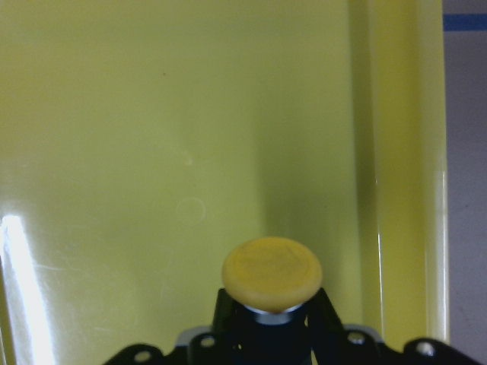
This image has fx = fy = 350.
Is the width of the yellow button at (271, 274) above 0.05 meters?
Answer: Nope.
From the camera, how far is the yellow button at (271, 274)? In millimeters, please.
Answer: 137 millimeters.
